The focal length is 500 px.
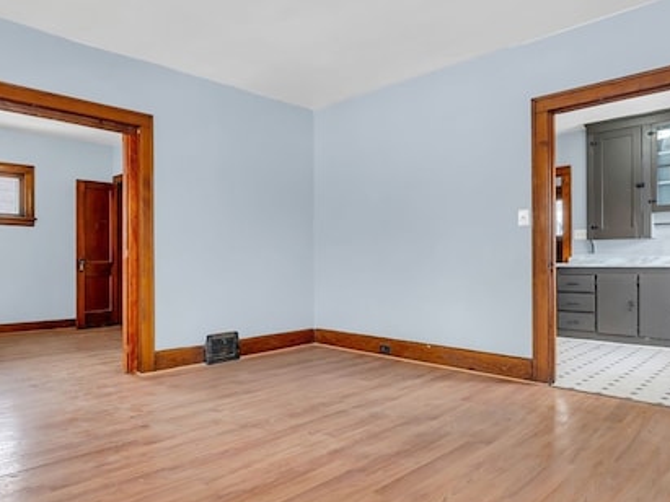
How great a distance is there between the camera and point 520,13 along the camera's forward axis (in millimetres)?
3693

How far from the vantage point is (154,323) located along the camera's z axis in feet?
13.4

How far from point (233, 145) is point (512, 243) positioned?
266cm

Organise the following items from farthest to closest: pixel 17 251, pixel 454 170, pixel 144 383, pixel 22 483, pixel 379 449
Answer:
pixel 17 251 > pixel 454 170 > pixel 144 383 > pixel 379 449 > pixel 22 483

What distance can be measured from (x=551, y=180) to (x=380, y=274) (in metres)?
1.71

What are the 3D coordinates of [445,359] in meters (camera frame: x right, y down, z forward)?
(0.95, 0.97, 4.56)

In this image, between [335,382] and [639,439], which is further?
[335,382]

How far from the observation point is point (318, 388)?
3705 mm

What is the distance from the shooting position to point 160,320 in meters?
4.14

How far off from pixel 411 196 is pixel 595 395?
86.4 inches

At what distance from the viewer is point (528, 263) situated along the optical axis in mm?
4172

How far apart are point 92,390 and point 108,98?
2.31 m

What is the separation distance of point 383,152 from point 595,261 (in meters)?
3.43

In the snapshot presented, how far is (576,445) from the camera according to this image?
2.75 meters

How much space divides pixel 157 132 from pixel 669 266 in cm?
556

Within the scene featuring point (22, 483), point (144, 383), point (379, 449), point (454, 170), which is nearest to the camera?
point (22, 483)

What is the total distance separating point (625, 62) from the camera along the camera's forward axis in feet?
12.4

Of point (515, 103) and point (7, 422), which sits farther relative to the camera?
point (515, 103)

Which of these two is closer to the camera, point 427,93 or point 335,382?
point 335,382

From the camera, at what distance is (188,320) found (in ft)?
14.3

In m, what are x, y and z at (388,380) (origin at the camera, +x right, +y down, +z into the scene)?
(0.41, 1.04, 4.02)

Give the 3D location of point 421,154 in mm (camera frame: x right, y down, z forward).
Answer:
(770, -896, 4826)

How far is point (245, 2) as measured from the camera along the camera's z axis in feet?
10.6
